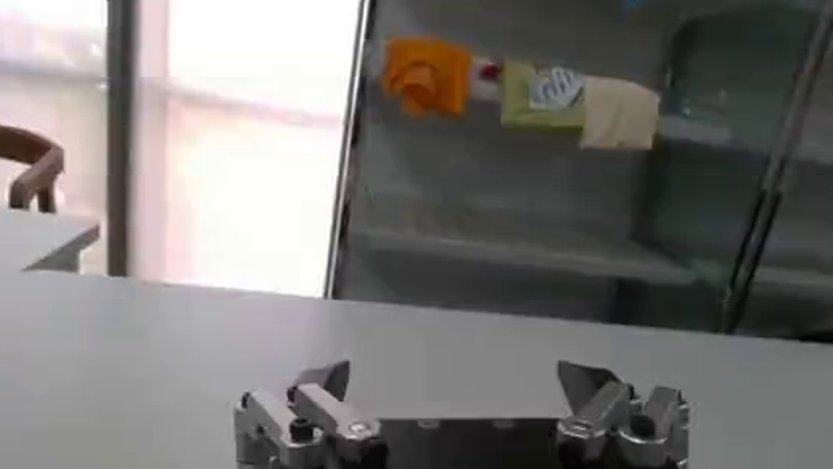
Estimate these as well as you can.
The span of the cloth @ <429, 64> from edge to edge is 18.0 cm.
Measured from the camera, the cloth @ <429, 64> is 107.5 cm away.
